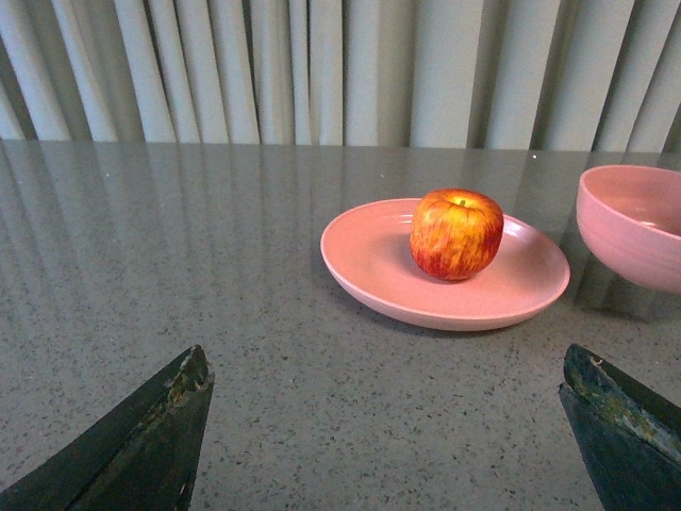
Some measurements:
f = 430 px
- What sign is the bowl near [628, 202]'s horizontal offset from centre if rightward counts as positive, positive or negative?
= positive
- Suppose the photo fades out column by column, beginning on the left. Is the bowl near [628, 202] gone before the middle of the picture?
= no
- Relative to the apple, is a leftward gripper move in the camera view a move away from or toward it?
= away from
